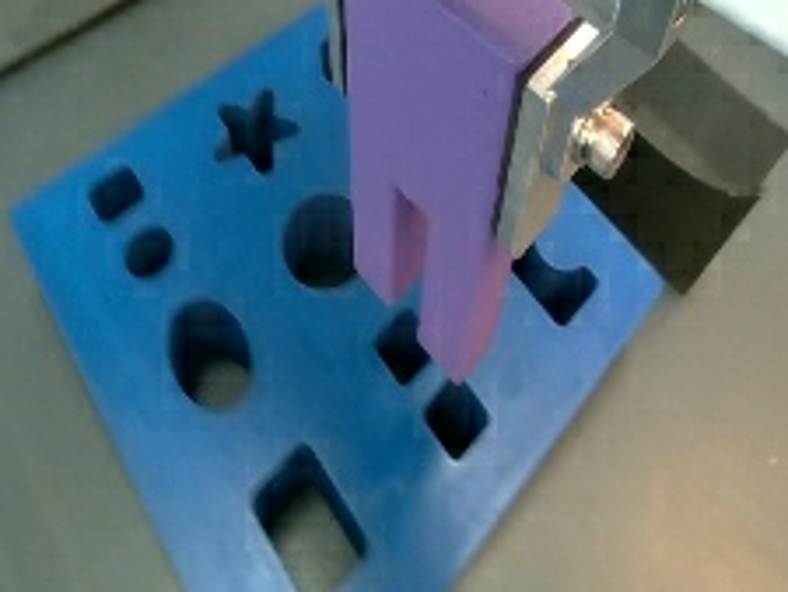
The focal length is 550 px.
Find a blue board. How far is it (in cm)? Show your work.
Pixel: (211, 232)
Edges: (54, 183), (505, 509)
Size in the image = √((505 − 54)² + (509 − 183)²) = 556 px
True size ≈ 23.9 cm
Depth = focal length × true size / size in the image = 550 × 23.9 / 556 = 23.6 cm
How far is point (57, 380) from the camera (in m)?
0.276
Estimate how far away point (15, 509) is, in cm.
25.0
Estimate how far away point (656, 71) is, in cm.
38.1
